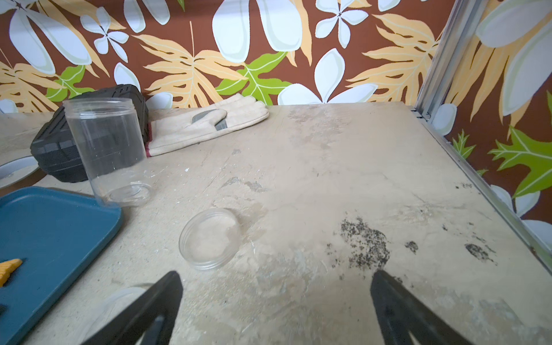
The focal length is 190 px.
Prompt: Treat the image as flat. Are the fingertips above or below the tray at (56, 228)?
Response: The fingertips appear below the tray at (56, 228) in the image.

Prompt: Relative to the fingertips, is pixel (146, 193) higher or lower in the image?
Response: Pixel (146, 193) is higher in the image.

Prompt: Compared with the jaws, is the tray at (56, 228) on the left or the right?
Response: I'd say left.

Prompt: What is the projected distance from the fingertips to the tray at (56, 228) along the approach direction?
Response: 12.8 centimetres.

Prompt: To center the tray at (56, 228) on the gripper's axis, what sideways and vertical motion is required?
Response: Move the gripper 28.4 centimetres left and 8.4 centimetres down.

